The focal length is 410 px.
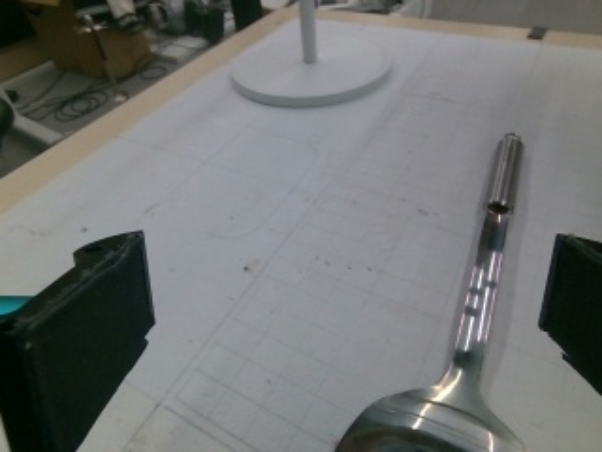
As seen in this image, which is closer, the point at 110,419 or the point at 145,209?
the point at 110,419

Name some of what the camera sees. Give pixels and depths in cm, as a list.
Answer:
- spatula (480,283): 27.5 cm

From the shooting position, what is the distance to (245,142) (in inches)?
16.75

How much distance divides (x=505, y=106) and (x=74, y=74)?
2.41 m

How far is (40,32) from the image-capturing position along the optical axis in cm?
215.7

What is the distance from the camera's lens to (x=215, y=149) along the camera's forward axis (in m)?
0.42

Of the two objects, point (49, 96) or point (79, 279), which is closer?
point (79, 279)

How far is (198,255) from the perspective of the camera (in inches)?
12.48

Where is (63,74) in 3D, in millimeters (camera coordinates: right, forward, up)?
(-1305, 2236, 831)

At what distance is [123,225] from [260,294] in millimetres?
148

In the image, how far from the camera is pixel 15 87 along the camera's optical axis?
2164 millimetres

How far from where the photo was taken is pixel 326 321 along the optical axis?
26.5cm

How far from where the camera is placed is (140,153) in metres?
0.43

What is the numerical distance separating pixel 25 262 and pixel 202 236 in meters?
0.14

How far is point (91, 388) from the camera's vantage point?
0.07 metres

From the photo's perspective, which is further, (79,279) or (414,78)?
(414,78)

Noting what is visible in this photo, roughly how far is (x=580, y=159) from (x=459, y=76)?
0.19 metres

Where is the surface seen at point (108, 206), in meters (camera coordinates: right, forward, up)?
(-0.175, 0.371, 0.018)
